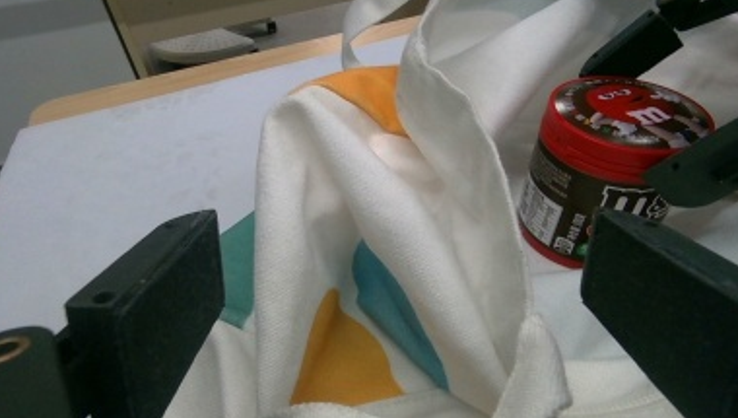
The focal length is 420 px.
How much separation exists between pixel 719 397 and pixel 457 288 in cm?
7.7

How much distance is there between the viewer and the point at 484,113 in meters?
0.214

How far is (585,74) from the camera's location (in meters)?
0.215

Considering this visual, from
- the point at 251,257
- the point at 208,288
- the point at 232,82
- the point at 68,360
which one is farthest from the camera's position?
the point at 232,82

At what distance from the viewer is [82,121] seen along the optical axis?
0.337 meters

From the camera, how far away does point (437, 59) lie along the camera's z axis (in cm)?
26.3

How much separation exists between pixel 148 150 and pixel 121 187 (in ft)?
0.138

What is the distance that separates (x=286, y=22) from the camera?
2.089 metres

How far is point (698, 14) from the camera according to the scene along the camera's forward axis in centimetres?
17.7

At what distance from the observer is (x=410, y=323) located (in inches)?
6.06

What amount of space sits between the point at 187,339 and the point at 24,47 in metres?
1.410

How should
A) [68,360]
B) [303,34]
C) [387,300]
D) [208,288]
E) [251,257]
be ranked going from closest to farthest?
[68,360]
[208,288]
[387,300]
[251,257]
[303,34]

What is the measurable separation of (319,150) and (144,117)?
250mm

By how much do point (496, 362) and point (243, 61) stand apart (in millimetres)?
427

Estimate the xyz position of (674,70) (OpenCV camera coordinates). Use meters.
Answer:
(0.174, -0.079, 0.242)

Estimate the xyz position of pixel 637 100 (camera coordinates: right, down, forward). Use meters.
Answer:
(0.115, -0.047, 0.182)

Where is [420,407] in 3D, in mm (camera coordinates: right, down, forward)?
(18, 71, 153)

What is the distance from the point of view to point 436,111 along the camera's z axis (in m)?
0.155

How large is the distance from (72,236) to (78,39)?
3.906ft

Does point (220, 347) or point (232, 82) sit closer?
point (220, 347)

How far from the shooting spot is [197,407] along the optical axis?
0.461 feet

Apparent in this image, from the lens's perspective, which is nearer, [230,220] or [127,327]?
[127,327]

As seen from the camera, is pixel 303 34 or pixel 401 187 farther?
pixel 303 34
